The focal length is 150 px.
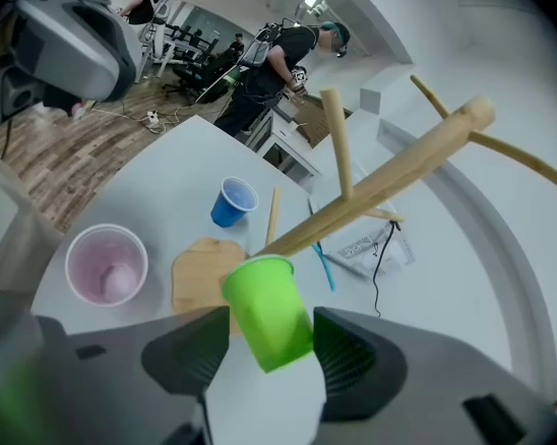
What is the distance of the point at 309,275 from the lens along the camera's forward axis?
39.1 cm

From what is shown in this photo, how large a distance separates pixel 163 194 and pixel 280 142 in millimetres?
1043

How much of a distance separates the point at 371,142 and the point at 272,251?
5.243ft

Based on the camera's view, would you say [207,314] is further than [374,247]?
No

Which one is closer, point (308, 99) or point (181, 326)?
point (181, 326)

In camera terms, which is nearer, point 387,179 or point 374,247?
point 387,179

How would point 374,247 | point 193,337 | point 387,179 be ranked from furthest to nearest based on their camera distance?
1. point 374,247
2. point 387,179
3. point 193,337

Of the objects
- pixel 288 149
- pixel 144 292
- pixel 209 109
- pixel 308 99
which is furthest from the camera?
pixel 308 99

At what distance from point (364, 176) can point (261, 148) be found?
34.84 inches

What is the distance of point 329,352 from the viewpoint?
75 millimetres

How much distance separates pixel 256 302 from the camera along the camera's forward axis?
0.103m

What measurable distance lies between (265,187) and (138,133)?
1.709 metres

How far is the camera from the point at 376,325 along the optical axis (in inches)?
2.47

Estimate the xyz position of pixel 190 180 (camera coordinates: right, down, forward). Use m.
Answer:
(-0.181, -0.090, 0.284)

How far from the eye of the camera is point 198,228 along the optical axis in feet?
0.802

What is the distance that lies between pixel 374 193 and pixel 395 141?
59.86 inches

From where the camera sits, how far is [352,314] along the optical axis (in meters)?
0.081

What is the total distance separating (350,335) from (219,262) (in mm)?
209

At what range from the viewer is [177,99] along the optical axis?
6.016ft

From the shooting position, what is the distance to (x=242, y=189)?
284 millimetres

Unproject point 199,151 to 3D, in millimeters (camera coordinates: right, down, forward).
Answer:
(-202, -186, 350)

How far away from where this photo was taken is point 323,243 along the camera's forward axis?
1.575ft

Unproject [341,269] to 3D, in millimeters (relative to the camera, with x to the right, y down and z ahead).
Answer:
(238, 176, 545)
